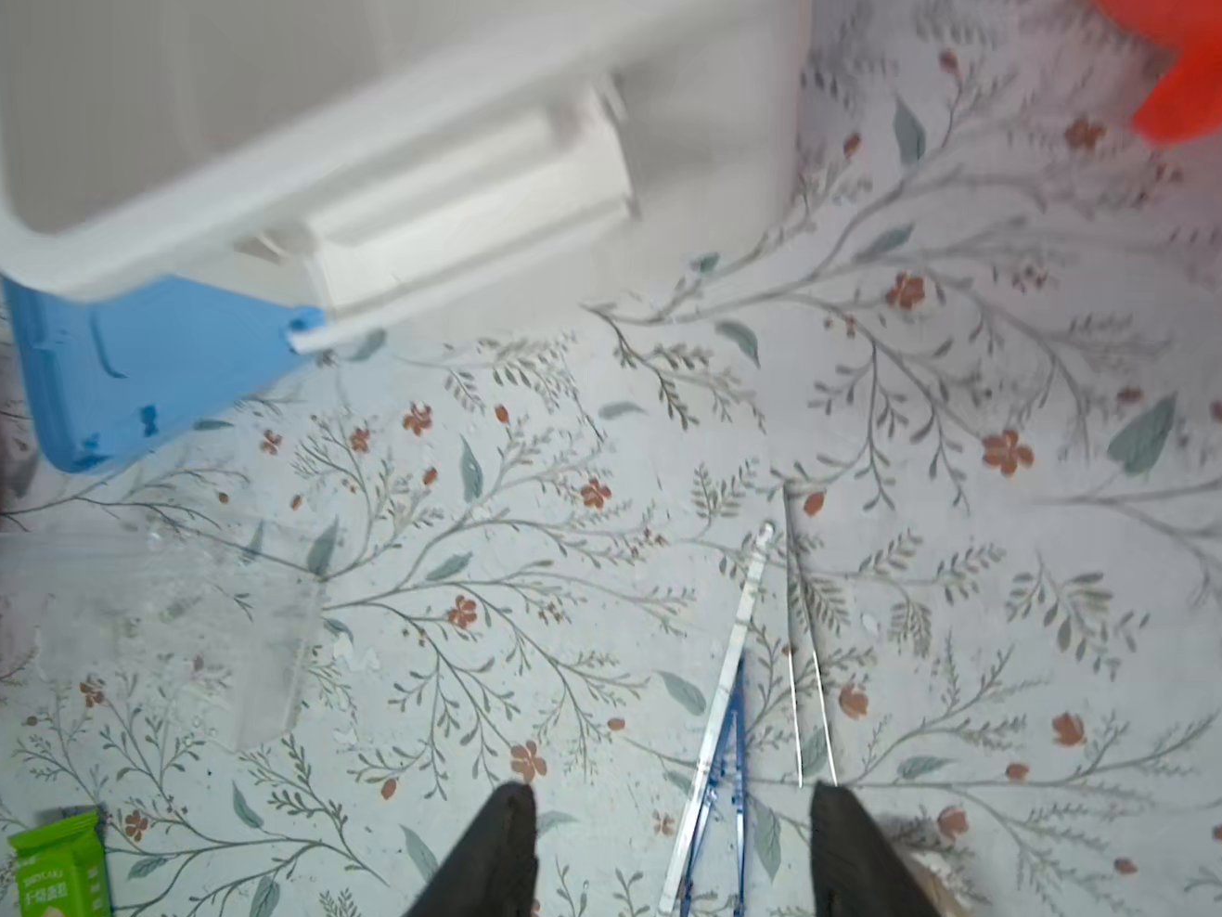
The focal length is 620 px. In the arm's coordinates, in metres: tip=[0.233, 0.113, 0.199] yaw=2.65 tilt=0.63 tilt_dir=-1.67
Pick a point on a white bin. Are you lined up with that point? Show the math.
White bin: at (348, 120)
Where the gripper would land if lowered vertically: (782, 638)
Offset right in the picture ~ -0.071 m
Offset up in the picture ~ 0.123 m
Picture right, in the arm's axes = (cos(yaw), sin(yaw)) = (cos(2.65), sin(2.65)) = (-0.882, 0.472)
Picture up, in the arm's axes = (-sin(yaw), cos(yaw)) = (-0.472, -0.882)
Move = offset right * picture right + offset up * picture up = -0.071 * (-0.882, 0.472) + 0.123 * (-0.472, -0.882) = (0.005, -0.142) m
Goal = tip + move = (0.233, 0.113) + (0.005, -0.142) = (0.238, -0.029) m
Distance to move = sqrt(0.005**2 + (-0.142)**2) = 0.142 m
Lined up (within 0.02 m)? 0.142 >= 0.02, so no
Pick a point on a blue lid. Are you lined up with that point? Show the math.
Blue lid: at (137, 363)
Where the gripper would land if lowered vertically: (782, 638)
Offset right in the picture ~ -0.369 m
Offset up in the picture ~ 0.137 m
Picture right, in the arm's axes = (cos(yaw), sin(yaw)) = (cos(2.65), sin(2.65)) = (-0.882, 0.472)
Picture up, in the arm's axes = (-sin(yaw), cos(yaw)) = (-0.472, -0.882)
Move = offset right * picture right + offset up * picture up = -0.369 * (-0.882, 0.472) + 0.137 * (-0.472, -0.882) = (0.261, -0.295) m
Goal = tip + move = (0.233, 0.113) + (0.261, -0.295) = (0.494, -0.182) m
Distance to move = sqrt(0.261**2 + (-0.295)**2) = 0.394 m
Lined up (within 0.02 m)? 0.394 >= 0.02, so no
